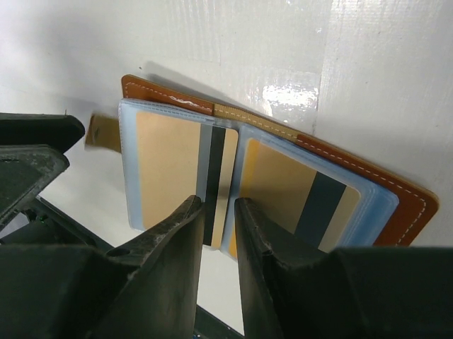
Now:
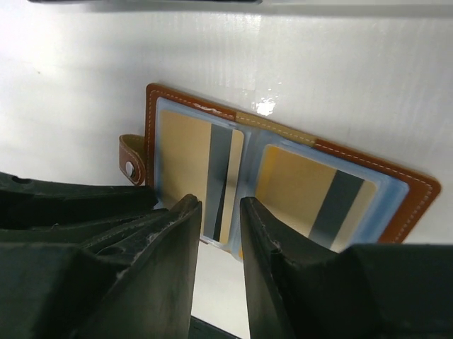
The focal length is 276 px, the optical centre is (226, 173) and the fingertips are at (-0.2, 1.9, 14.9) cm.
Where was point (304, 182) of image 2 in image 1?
[284, 182]
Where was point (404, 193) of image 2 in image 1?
[393, 207]
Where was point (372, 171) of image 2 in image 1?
[357, 177]
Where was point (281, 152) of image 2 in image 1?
[262, 148]
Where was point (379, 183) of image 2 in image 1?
[363, 191]
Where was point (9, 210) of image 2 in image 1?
out of view
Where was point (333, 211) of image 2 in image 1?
[314, 218]
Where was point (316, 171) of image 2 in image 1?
[296, 171]
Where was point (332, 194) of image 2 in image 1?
[312, 200]
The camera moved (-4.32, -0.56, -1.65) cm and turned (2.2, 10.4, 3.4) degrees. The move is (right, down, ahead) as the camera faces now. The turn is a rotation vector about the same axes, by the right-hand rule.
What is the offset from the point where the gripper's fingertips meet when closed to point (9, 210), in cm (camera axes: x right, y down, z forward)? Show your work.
Same point in image 1: out of view, so can't triangulate
Depth ≈ 13.1 cm
Right of the camera ≈ -10.5 cm
Down from the camera ≈ 1.7 cm
From the fingertips = (right, down, depth) - fingertips = (-10.5, 1.7, 13.1) - (-0.2, 1.9, 14.9) = (-10.3, -0.2, -1.8) cm
Is that point where the fingertips would close? no
